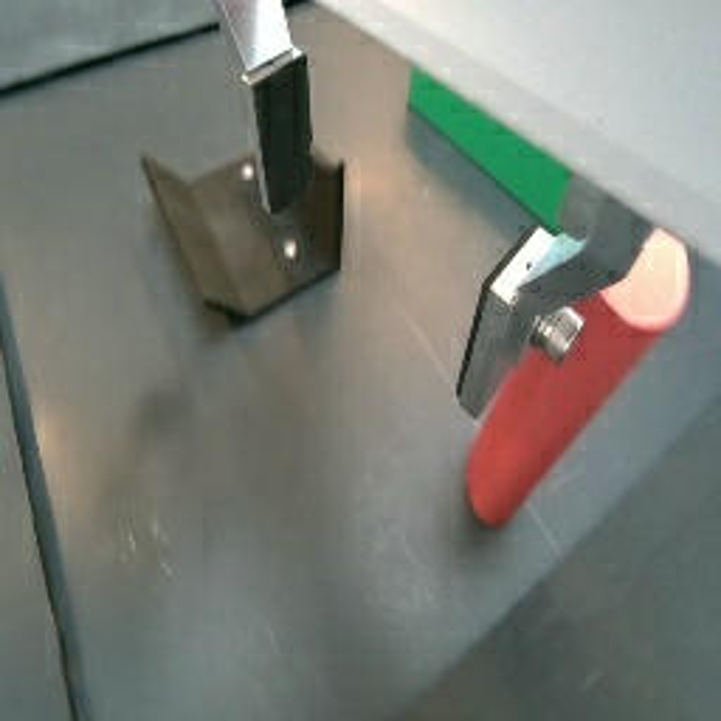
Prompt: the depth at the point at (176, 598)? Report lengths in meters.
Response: 0.24 meters

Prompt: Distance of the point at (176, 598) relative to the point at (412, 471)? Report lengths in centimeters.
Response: 15 centimeters

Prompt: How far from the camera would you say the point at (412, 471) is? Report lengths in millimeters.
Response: 274 millimeters

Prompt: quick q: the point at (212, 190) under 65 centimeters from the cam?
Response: yes

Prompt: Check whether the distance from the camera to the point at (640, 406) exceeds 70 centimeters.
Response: no

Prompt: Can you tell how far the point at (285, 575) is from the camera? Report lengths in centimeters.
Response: 24 centimeters

